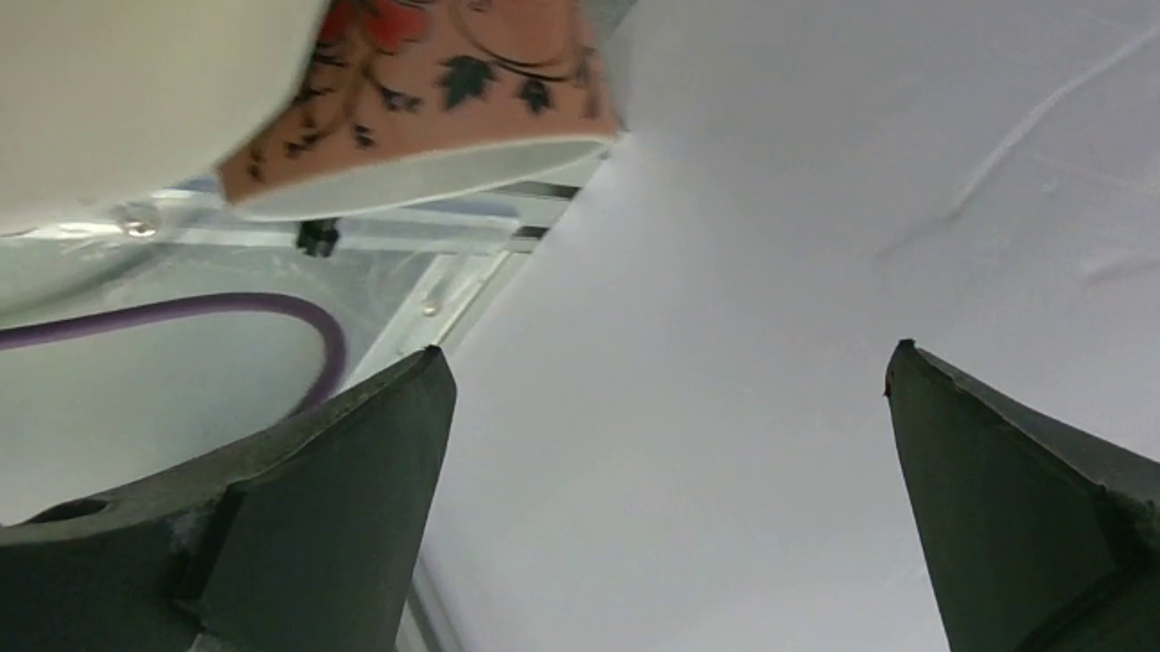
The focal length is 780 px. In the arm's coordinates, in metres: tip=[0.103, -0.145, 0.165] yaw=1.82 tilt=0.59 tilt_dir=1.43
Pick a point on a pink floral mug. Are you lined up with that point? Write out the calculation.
Pink floral mug: at (449, 103)
Going straight down, the gripper lands at: (537, 163)
Offset right in the image: about -0.014 m
Offset up in the image: about 0.039 m
Image right, in the arm's axes = (cos(yaw), sin(yaw)) = (cos(1.82), sin(1.82)) = (-0.247, 0.969)
Image up, in the arm's axes = (-sin(yaw), cos(yaw)) = (-0.969, -0.247)
Move = offset right * image right + offset up * image up = -0.014 * (-0.247, 0.969) + 0.039 * (-0.969, -0.247) = (-0.034, -0.023) m
Target = tip + move = (0.103, -0.145) + (-0.034, -0.023) = (0.069, -0.168) m
Distance to move = sqrt((-0.034)^2 + (-0.023)^2) = 0.041 m
Lined up (within 0.02 m)? 0.041 >= 0.02, so no
